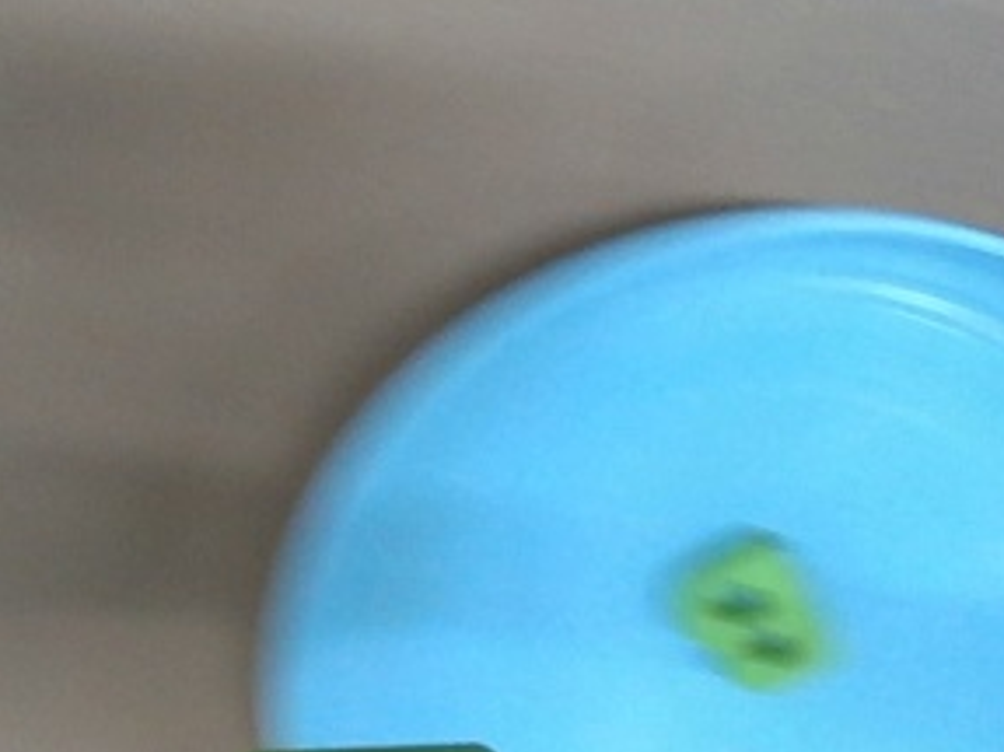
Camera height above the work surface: 24.9 cm
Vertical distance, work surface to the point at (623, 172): 0.0 cm
